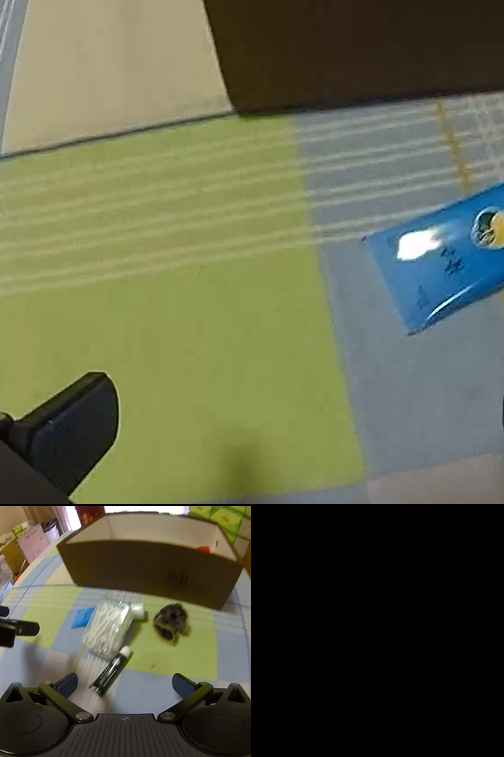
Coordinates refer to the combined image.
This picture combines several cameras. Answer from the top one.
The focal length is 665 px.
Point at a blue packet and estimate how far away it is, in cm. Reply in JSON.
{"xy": [463, 246], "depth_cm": 26.1}
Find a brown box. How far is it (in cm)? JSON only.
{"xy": [495, 7], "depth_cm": 25.7}
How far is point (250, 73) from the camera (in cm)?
28.2
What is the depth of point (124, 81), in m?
0.325
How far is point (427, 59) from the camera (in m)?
0.284
